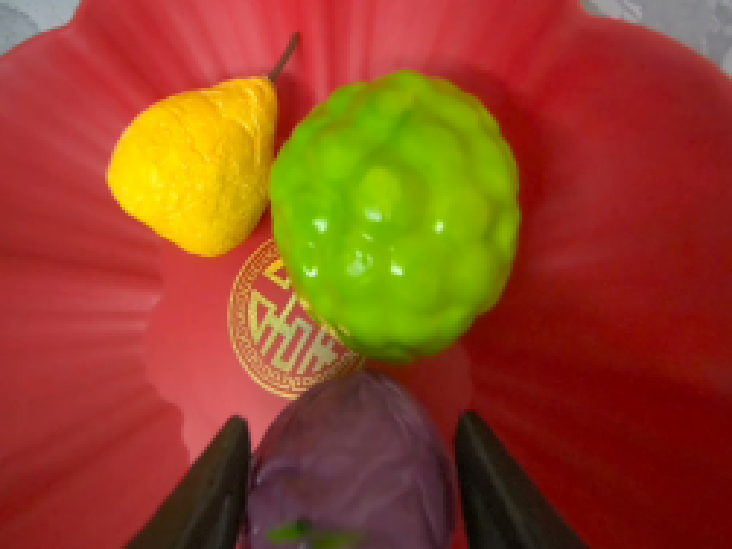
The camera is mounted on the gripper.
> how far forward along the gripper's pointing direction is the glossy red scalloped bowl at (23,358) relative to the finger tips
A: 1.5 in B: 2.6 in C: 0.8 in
A
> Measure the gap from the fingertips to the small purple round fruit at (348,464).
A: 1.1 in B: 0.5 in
B
